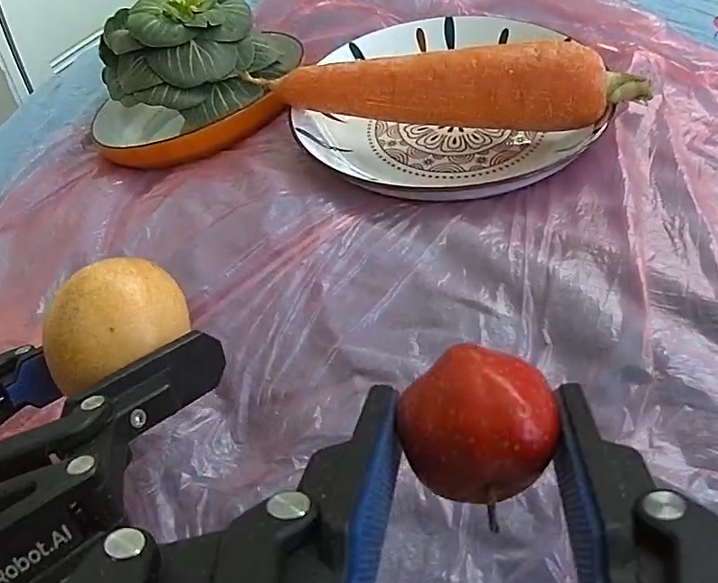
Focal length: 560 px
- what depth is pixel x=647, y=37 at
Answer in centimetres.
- 30.9cm
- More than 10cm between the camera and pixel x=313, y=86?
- Yes
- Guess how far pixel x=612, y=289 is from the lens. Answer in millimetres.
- 202mm
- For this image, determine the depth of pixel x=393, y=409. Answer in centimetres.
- 11.7cm
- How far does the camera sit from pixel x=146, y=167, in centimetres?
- 34.6cm
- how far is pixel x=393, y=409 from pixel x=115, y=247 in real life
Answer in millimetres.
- 226mm
